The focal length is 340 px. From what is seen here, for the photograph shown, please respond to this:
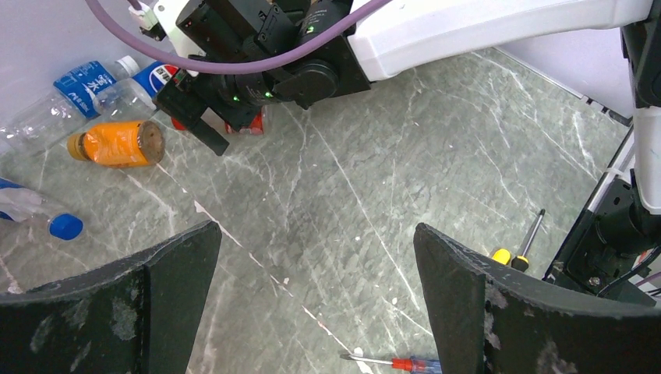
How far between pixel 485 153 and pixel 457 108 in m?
0.10

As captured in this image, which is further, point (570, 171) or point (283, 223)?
point (570, 171)

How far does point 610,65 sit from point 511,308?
74.1 cm

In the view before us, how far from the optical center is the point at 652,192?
1.100 ft

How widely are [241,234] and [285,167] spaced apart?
12.1cm

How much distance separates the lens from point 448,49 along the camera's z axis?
24.7 cm

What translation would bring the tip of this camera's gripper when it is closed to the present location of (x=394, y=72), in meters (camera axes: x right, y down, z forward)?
(0.059, -0.112, 0.124)

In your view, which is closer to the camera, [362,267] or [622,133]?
[362,267]

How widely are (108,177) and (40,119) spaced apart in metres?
0.14

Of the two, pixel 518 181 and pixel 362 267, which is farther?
pixel 518 181

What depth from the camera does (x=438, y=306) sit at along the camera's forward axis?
0.12 m

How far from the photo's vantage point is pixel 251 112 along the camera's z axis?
16.64 inches

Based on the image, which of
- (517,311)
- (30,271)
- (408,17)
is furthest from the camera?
(30,271)

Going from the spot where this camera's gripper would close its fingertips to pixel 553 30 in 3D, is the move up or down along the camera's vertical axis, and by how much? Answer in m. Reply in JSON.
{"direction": "up", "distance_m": 0.121}

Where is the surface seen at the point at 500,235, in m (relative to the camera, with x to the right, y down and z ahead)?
(0.245, 0.067, 0.480)

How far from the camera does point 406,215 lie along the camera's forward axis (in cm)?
48.8

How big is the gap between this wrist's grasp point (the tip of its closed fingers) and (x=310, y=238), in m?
0.32

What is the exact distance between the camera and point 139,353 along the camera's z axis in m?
0.09

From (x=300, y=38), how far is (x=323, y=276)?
0.29 meters

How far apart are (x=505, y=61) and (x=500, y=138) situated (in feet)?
0.62

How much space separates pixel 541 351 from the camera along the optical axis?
6.0cm

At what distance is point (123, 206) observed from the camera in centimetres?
47.3

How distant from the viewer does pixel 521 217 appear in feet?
1.62

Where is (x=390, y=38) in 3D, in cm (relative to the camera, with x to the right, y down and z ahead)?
(4.5, -11.1, 24.8)

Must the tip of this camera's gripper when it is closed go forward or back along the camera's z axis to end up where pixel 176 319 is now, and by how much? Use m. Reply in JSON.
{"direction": "back", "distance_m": 0.041}

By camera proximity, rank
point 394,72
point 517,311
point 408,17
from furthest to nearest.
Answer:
1. point 394,72
2. point 408,17
3. point 517,311

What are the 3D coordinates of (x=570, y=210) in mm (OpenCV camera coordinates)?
(364, 33, 503)
